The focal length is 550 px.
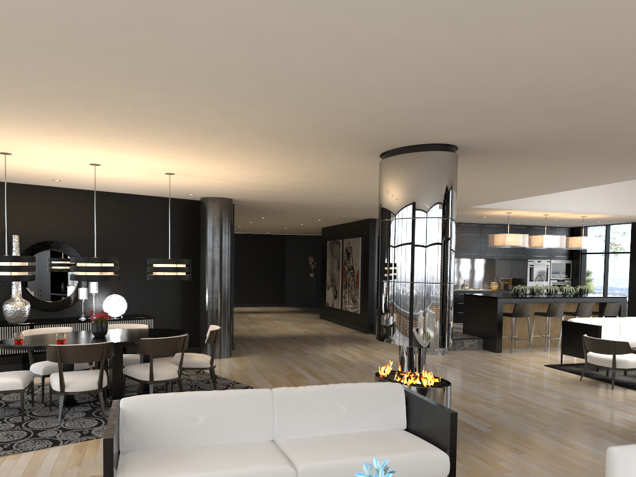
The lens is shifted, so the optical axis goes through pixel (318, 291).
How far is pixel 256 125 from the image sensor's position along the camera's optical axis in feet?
14.3

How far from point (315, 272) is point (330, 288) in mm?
5276

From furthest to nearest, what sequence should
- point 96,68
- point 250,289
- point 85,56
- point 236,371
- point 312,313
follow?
point 250,289 > point 312,313 > point 236,371 > point 96,68 > point 85,56

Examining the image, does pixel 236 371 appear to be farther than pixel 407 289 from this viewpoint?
Yes

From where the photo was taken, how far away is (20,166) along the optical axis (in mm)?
6484

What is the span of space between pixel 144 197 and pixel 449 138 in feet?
19.4

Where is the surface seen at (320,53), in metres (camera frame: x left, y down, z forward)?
(-0.01, -1.23, 2.84)

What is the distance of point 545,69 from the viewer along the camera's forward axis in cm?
302

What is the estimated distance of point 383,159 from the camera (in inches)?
209

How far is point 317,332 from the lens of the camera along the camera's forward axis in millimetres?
13142

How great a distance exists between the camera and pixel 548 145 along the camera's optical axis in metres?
4.89

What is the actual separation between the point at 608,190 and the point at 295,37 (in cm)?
1035

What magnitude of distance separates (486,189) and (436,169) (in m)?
3.20

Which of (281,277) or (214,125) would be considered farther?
(281,277)

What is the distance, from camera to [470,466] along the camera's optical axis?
4.52 m

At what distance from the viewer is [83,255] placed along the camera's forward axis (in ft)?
27.9

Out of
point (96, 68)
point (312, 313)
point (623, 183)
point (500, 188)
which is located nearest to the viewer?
point (96, 68)

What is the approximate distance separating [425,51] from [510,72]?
0.61 meters

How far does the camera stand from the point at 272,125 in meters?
4.36

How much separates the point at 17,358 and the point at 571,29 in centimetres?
809

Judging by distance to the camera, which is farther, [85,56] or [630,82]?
[630,82]

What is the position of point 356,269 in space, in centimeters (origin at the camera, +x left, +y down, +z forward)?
(-95, -54, 1364)

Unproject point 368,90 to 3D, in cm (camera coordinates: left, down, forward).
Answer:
(-32, -126, 344)
